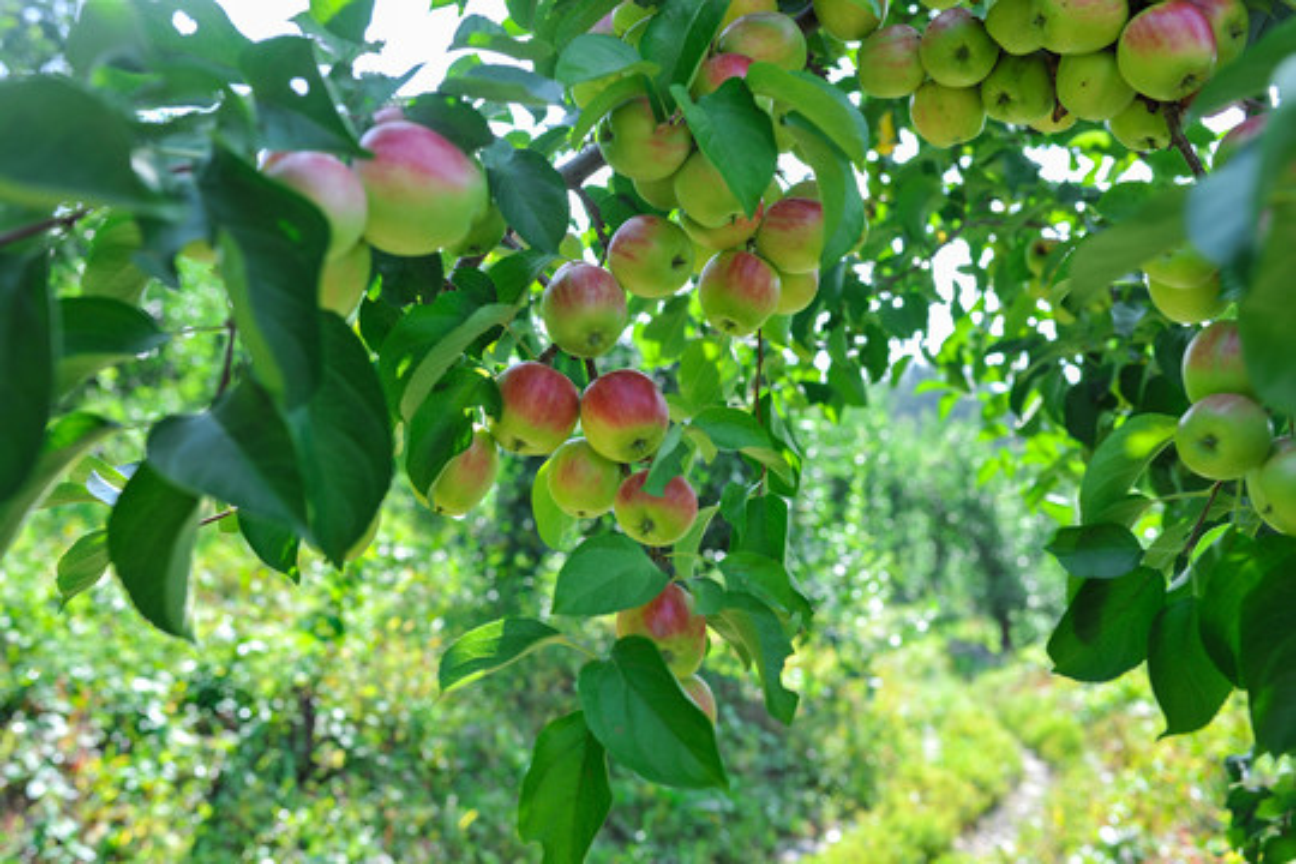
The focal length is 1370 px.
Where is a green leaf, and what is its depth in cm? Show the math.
Position in the image: (270, 272)
Edges: (222, 147), (303, 402)
Span in pixels = √((303 − 222)² + (402 − 147)²) = 268 px
True span ≈ 9.1 cm
Distance from the camera = focal length × true span ÷ span in pixels = 1370 × 9.1 ÷ 268 = 46.5 cm
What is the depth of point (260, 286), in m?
0.461
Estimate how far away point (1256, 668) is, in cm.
57.6
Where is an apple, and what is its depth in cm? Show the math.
Position in the image: (418, 188)
Edges: (380, 123), (450, 246)
Span in pixels = √((450 − 380)² + (246 − 123)²) = 142 px
True span ≈ 5.9 cm
Distance from the camera = focal length × true span ÷ span in pixels = 1370 × 5.9 ÷ 142 = 56.9 cm
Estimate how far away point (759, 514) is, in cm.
80.9
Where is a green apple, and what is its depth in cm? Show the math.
Position in the image: (656, 510)
Edges: (613, 505), (697, 517)
Span in pixels = √((697 − 613)² + (517 − 505)²) = 85 px
True span ≈ 4.7 cm
Distance from the camera = focal length × true span ÷ span in pixels = 1370 × 4.7 ÷ 85 = 75.8 cm
